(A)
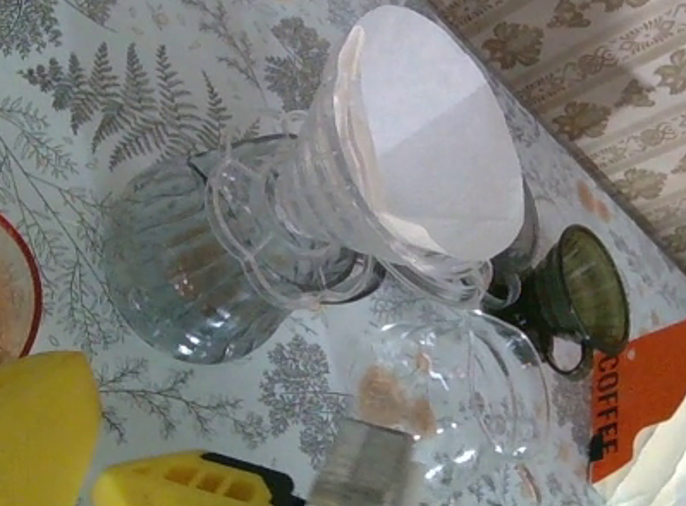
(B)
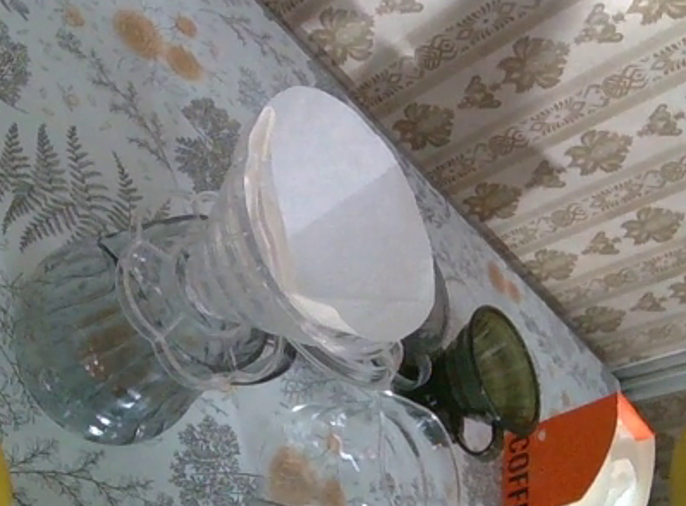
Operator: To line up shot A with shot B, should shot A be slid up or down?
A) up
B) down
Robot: B
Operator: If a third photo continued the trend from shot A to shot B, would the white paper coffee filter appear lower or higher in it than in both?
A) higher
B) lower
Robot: B
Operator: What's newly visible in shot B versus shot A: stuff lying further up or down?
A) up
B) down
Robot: A
